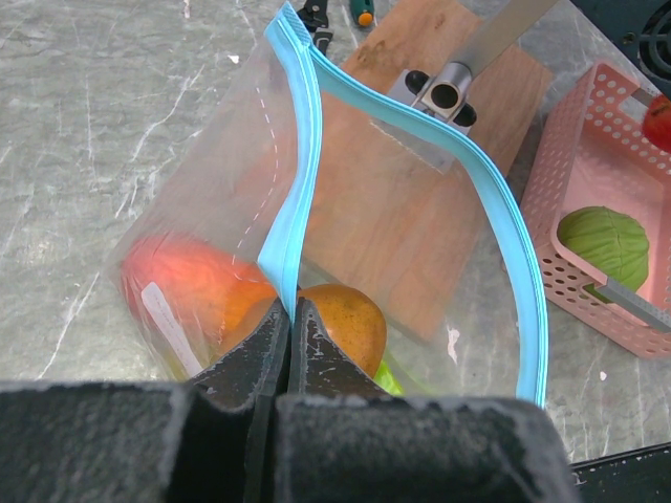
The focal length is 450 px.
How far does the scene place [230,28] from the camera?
0.478 m

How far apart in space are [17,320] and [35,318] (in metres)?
0.011

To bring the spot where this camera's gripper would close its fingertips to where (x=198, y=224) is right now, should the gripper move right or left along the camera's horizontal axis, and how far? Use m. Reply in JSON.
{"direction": "left", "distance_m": 0.105}

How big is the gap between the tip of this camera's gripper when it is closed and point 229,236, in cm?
25.6

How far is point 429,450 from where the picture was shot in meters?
0.031

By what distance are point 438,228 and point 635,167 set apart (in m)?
0.348

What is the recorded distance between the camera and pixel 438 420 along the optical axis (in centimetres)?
3.3

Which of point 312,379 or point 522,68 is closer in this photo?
point 312,379

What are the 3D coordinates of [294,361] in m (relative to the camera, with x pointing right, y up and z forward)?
(-0.009, -0.023, 0.094)

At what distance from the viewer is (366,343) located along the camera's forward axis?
0.234m

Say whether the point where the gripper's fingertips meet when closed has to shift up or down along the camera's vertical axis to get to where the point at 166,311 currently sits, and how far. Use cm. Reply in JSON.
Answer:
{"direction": "down", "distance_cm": 2.6}

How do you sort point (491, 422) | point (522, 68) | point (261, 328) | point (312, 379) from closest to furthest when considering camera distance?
1. point (491, 422)
2. point (312, 379)
3. point (261, 328)
4. point (522, 68)

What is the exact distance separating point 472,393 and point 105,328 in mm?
318

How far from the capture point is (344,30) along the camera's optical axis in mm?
530

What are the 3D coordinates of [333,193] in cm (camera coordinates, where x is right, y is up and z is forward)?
(-0.2, 5.5, 43.0)

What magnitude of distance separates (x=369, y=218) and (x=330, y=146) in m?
0.083

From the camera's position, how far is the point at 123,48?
0.425 metres

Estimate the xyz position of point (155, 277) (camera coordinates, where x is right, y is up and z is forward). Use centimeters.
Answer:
(-13.5, -1.9, 33.4)

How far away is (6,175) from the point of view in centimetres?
34.7

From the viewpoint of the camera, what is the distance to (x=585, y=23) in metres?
0.718

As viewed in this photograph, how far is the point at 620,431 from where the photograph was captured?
455 millimetres

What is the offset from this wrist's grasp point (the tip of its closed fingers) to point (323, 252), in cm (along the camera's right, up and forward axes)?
(0.1, 1.8, 25.5)

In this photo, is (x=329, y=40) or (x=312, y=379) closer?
(x=312, y=379)

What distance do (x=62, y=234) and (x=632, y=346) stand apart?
55.1 centimetres

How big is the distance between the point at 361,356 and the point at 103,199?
265mm

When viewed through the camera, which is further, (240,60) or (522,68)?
(522,68)

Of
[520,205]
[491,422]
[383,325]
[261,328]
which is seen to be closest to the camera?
[491,422]
